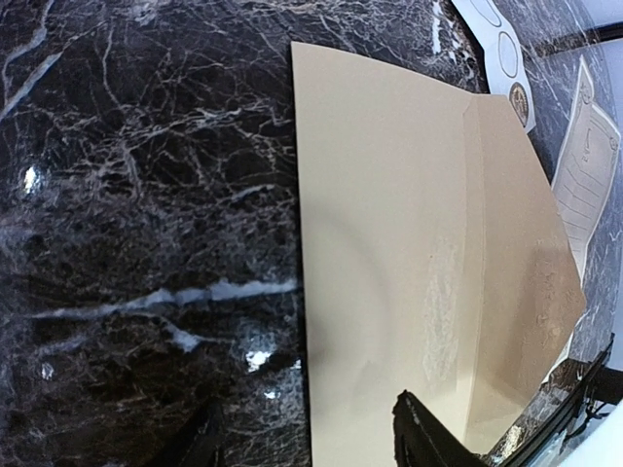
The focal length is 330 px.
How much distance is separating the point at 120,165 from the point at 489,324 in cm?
18.3

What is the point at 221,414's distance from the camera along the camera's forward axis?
9.1cm

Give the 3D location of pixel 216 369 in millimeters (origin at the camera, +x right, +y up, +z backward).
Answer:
(-27, -43, -98)

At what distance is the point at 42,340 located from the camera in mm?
72

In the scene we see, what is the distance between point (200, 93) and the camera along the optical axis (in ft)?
0.300

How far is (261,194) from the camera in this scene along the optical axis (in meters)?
0.103

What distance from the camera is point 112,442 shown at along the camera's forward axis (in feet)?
0.266

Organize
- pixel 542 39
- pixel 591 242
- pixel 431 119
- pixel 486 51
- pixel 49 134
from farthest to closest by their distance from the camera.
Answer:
pixel 591 242
pixel 542 39
pixel 486 51
pixel 431 119
pixel 49 134

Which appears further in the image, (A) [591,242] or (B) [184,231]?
(A) [591,242]

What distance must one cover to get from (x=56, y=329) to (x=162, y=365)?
0.110 feet

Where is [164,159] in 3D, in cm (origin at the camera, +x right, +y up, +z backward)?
(-3.9, 2.2, -8.8)

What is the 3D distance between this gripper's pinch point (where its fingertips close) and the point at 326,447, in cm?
4.3

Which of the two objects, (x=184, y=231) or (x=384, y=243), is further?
(x=384, y=243)

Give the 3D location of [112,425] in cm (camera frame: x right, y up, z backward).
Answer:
(-6.0, -6.0, -8.1)

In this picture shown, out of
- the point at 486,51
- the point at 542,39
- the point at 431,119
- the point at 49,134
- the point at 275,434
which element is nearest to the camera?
the point at 49,134

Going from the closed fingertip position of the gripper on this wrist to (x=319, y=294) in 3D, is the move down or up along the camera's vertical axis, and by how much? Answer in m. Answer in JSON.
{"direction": "up", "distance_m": 0.034}

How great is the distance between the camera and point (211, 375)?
0.097m

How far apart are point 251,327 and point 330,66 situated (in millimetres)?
95

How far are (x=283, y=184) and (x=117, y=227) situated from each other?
0.173 ft

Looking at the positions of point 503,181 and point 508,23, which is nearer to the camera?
point 503,181

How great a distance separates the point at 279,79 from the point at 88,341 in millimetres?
102

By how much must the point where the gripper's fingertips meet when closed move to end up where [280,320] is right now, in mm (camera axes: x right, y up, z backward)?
(-10, 26, -16)

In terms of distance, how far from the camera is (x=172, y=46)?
8.6 centimetres

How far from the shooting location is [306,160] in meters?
0.109

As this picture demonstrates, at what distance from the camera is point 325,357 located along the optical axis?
11.6cm

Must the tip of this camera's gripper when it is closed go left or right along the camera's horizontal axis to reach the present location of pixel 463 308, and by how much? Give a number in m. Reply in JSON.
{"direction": "right", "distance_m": 0.079}

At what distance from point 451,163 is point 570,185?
15.4cm
